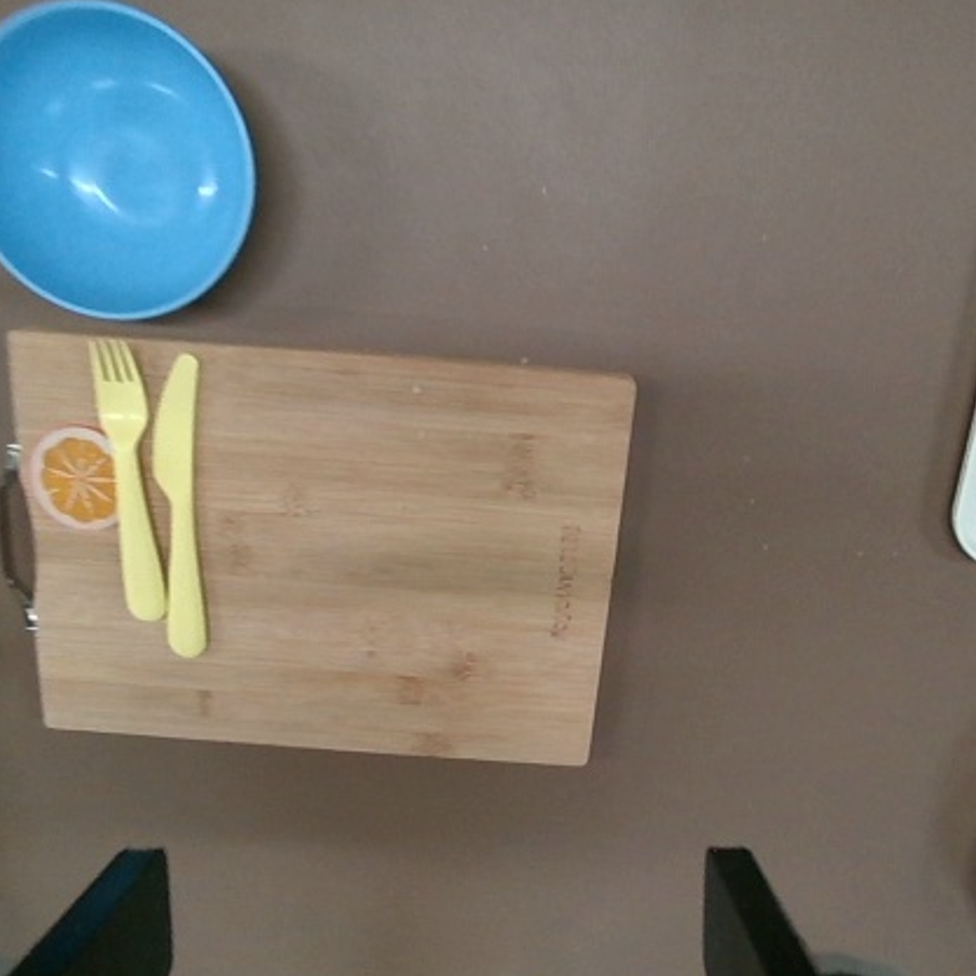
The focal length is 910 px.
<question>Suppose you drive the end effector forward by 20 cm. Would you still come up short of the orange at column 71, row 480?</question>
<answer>yes</answer>
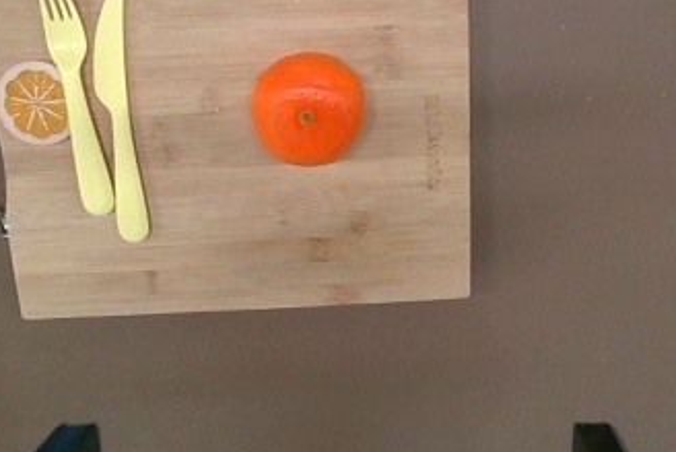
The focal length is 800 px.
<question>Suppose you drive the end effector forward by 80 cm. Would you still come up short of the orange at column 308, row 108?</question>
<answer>no</answer>
